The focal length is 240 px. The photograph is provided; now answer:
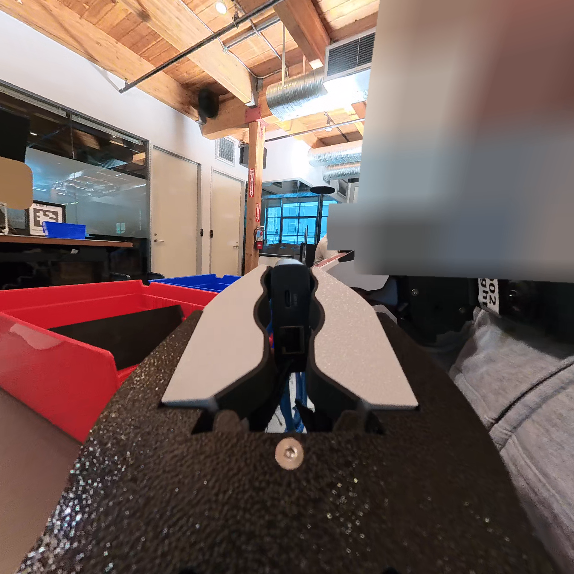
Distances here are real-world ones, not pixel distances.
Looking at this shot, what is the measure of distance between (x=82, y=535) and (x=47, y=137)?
14.359 feet

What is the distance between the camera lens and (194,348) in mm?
78

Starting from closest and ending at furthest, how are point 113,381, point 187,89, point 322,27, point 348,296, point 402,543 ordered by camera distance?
point 402,543, point 348,296, point 113,381, point 322,27, point 187,89

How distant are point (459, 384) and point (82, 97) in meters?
4.603

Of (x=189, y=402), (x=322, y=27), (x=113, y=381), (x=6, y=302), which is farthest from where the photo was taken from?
(x=322, y=27)

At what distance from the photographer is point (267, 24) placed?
8.840ft

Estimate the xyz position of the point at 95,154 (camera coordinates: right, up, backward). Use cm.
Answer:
(-258.6, 179.2, -324.8)

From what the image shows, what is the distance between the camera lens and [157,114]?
376.8 cm

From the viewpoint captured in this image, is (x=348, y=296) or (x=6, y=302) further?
(x=6, y=302)

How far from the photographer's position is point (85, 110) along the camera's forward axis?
3056 mm

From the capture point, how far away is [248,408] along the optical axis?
0.073 m

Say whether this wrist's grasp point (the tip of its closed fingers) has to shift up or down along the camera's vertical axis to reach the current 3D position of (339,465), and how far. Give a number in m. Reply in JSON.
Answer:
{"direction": "down", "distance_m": 0.045}

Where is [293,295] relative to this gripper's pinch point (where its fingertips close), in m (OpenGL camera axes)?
(0.003, -0.013, 0.031)

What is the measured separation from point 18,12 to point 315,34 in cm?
304.5

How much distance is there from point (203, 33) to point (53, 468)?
416.9 cm

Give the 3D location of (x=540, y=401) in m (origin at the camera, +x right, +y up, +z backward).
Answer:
(0.133, -0.060, -0.126)

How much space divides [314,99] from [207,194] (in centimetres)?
277.8

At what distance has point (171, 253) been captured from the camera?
4369 mm

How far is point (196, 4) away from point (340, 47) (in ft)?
5.611

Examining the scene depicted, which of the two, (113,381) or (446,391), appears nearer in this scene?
(446,391)

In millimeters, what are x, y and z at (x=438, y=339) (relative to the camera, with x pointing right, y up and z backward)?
(141, -49, -225)

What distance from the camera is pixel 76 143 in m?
3.079

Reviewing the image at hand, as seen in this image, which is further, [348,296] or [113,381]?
[113,381]

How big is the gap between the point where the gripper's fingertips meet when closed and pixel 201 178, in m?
5.160

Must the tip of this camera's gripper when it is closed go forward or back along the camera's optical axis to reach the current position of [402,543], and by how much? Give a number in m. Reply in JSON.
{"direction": "back", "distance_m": 0.105}

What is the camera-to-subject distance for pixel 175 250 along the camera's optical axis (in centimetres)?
443.0

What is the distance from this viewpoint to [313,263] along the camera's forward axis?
228.3 cm
